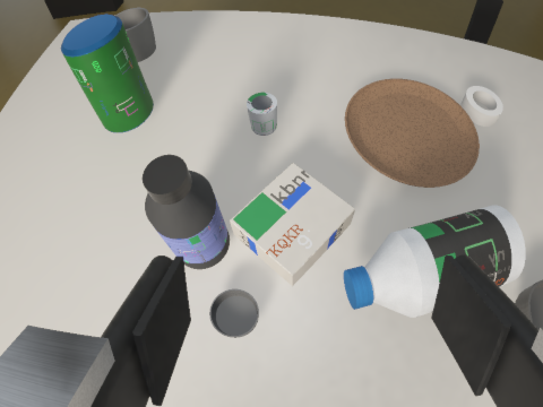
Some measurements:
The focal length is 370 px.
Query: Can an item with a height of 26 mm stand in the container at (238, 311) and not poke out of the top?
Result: no
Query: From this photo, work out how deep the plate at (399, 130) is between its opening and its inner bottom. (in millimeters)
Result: 9
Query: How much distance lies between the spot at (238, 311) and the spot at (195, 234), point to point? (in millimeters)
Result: 77
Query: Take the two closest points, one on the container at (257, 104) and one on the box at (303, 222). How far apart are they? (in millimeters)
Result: 59
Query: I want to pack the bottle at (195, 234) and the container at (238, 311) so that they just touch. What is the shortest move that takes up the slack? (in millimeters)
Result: 30
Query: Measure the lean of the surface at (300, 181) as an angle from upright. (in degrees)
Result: 90
